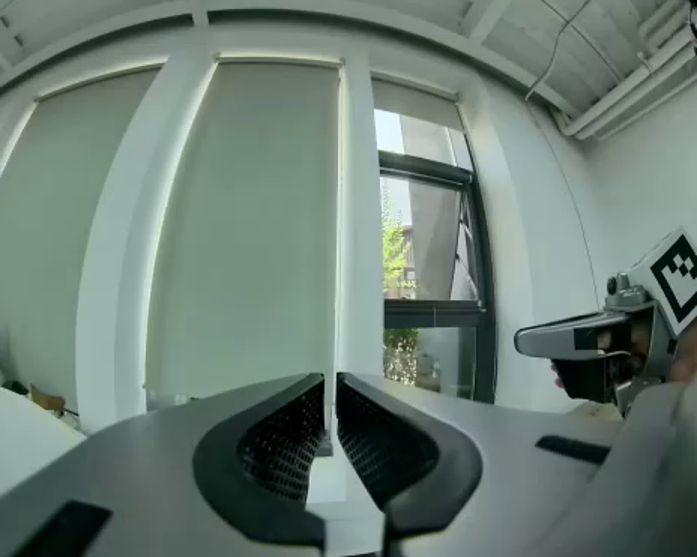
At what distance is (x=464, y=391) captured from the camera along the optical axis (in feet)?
4.581

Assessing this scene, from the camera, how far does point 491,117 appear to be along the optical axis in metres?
1.194

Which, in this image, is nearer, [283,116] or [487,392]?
[283,116]

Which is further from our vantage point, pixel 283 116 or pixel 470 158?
pixel 470 158

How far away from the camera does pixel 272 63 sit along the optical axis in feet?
3.337

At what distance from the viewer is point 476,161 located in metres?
1.368

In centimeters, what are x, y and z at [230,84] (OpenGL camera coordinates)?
(-65.9, 110.4, -93.8)

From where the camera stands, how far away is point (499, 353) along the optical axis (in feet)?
4.016

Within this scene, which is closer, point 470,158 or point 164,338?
point 164,338

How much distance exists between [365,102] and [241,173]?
69.4 centimetres

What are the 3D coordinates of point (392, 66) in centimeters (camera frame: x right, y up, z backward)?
(32.9, 144.6, -118.9)

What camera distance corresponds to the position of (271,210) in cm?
93.1

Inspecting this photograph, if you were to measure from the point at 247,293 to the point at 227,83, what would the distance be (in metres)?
1.215

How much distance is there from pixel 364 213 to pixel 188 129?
1005 millimetres

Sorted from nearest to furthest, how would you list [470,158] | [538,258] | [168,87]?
[168,87] < [538,258] < [470,158]

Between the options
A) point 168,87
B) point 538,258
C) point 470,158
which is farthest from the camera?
point 470,158

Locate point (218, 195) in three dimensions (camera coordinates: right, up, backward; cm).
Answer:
(-57.5, 36.5, -87.7)

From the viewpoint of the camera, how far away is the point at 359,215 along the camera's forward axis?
0.836m

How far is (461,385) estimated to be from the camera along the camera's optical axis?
1408 millimetres

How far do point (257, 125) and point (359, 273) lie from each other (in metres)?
0.920

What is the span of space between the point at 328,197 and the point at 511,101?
5.934ft

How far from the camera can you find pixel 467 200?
4.646 ft

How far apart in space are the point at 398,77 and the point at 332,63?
0.489 metres
